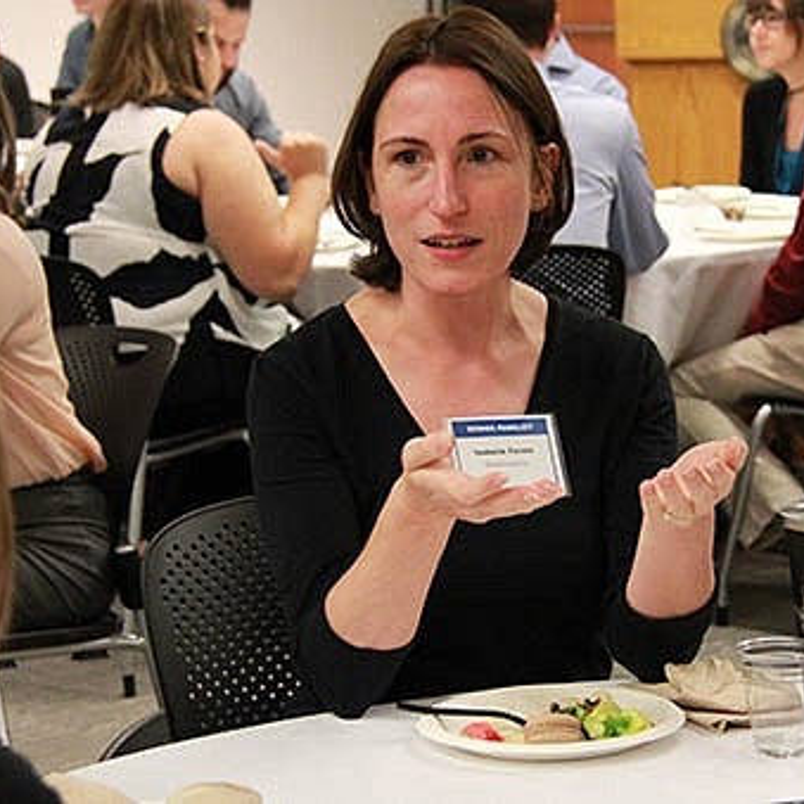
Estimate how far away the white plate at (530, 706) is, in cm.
216.0
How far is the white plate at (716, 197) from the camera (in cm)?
638.7
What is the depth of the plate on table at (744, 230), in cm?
588.7
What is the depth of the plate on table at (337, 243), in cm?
575.6
